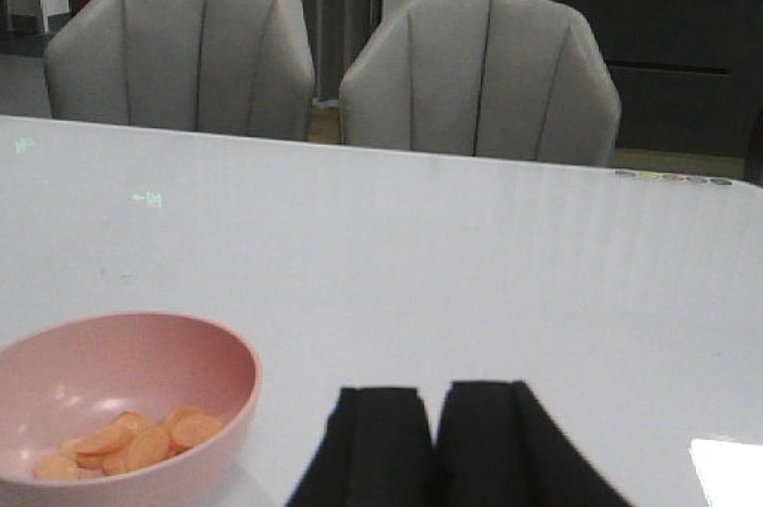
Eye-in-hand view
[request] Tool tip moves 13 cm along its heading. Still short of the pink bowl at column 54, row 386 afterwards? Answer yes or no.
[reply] yes
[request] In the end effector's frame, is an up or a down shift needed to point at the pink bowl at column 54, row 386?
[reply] down
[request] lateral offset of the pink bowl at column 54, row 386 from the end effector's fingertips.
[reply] 189 mm left
